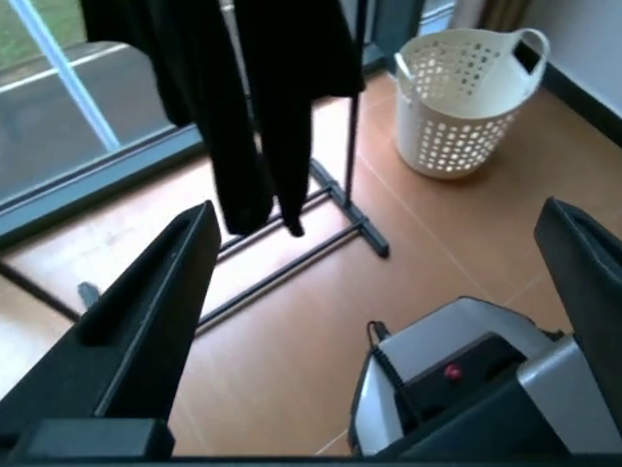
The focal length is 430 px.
Depth estimate for the surface at (106, 89), please.
[a] 59 cm
[b] 123 cm
[c] 85 cm

b

So how far away from us is the surface at (312, 212) in this picture?
[a] 85 cm
[b] 35 cm
[c] 132 cm
[d] 55 cm

c

Estimate the distance from the camera to the surface at (593, 105).
[a] 136 cm
[b] 200 cm
[c] 295 cm
[d] 92 cm

a

